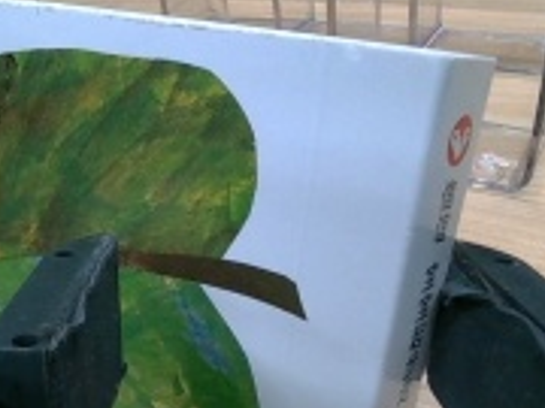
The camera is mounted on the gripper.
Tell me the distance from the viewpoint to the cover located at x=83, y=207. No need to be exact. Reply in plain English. The distance between the lens and the cover located at x=83, y=207 is 11 cm.
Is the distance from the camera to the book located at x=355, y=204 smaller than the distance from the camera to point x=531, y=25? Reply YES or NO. YES
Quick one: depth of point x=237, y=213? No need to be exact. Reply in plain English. Relative to the camera, point x=237, y=213 sits at a depth of 9 cm.
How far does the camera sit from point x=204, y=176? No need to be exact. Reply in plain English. Looking through the camera, point x=204, y=176 is about 9 cm away.
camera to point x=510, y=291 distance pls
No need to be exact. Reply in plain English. Point x=510, y=291 lies at roughly 8 cm from the camera.
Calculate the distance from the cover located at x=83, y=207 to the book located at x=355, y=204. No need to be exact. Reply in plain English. The distance from the cover located at x=83, y=207 to the book located at x=355, y=204 is 5 cm.
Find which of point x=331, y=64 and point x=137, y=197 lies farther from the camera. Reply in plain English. Of point x=331, y=64 and point x=137, y=197, the camera is farther from point x=137, y=197.
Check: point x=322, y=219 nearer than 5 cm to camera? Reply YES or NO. NO
